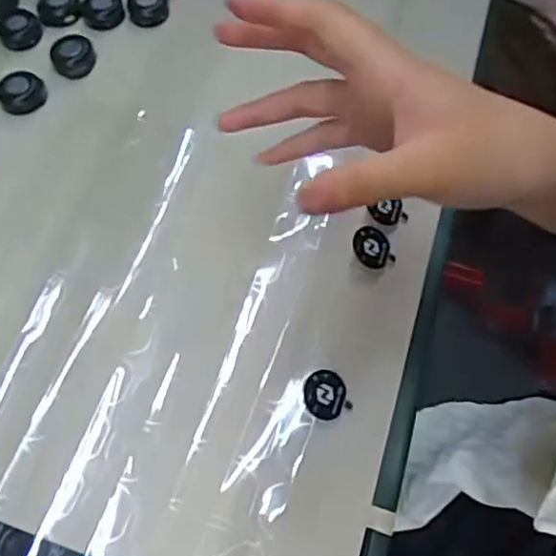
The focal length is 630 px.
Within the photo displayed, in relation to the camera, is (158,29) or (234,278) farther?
(158,29)

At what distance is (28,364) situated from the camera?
1.071 ft

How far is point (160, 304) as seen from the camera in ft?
1.129

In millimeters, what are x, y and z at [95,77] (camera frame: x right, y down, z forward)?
(-120, -132, 402)

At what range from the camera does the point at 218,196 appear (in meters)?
0.355

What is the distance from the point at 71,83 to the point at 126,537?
278 mm

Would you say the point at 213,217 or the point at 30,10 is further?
the point at 30,10

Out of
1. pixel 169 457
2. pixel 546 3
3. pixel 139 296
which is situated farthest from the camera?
pixel 546 3

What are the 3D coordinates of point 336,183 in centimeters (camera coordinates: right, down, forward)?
(2.1, -3.4, 22.8)

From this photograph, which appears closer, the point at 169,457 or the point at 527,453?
the point at 169,457

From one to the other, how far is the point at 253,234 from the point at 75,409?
5.24 inches

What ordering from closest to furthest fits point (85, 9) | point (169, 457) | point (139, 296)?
1. point (169, 457)
2. point (139, 296)
3. point (85, 9)

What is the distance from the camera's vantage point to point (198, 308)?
1.134ft

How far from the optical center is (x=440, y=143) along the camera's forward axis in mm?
228

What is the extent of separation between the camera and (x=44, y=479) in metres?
0.307

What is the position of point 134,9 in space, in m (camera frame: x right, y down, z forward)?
(-0.100, -0.188, 0.427)

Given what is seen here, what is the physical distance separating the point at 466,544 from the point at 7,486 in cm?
28.0

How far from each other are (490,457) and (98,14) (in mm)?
387

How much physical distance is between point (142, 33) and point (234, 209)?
0.546ft

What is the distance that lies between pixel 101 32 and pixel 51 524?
31.3 cm

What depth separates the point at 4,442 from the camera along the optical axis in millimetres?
311

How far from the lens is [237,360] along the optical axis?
0.327 m

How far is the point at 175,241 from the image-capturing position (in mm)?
359
